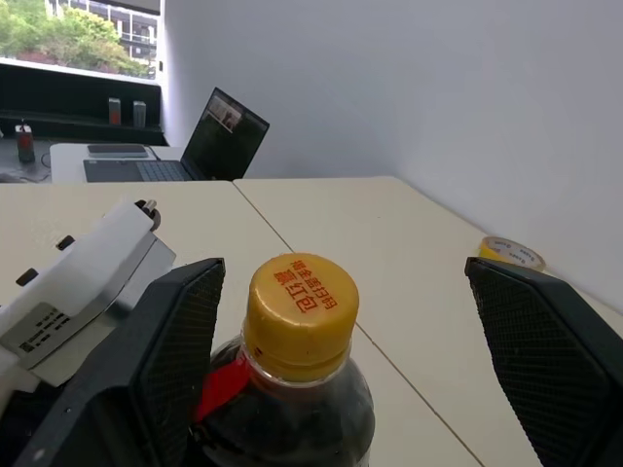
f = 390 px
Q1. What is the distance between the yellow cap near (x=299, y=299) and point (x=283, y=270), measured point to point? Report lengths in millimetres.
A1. 10

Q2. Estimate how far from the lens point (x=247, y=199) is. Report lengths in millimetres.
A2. 570

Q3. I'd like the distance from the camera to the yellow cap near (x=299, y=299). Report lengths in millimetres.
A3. 81

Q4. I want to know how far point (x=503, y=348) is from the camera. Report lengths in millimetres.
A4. 84

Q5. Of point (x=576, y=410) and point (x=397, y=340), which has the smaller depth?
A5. point (x=576, y=410)

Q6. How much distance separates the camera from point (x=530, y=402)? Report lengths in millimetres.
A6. 75

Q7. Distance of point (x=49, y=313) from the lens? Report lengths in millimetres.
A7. 92

